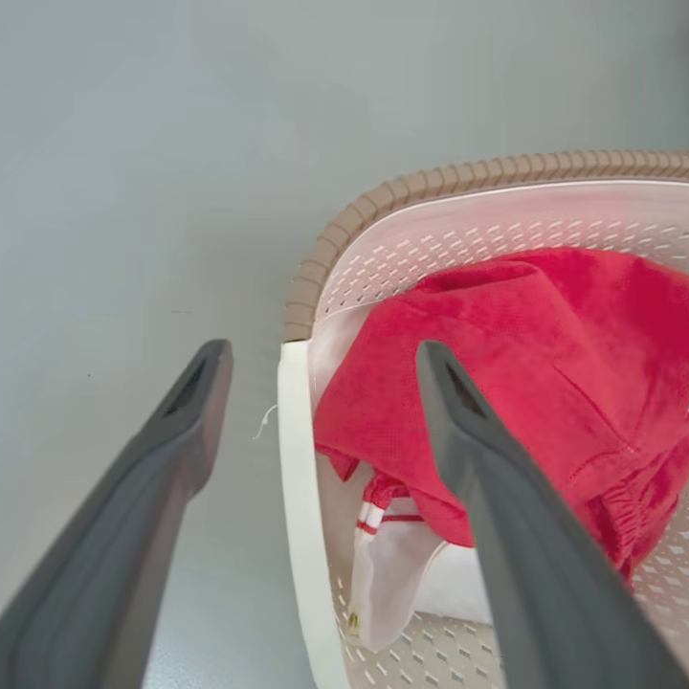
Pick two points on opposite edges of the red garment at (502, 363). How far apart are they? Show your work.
True size ~ 16.5 cm
Edges: (391, 297), (688, 474)
Size in the image = sqrt((688 - 391)**2 + (474 - 297)**2) = 346 px
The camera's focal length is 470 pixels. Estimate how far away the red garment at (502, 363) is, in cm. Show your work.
Distance = focal length * true size / size in the image = 470 * 16.5 / 346 = 22.4 cm
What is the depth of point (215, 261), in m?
0.304
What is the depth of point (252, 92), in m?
0.326
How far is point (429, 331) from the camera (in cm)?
23.6
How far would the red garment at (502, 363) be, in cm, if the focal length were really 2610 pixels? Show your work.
Distance = focal length * true size / size in the image = 2610 * 16.5 / 346 = 124.5 cm
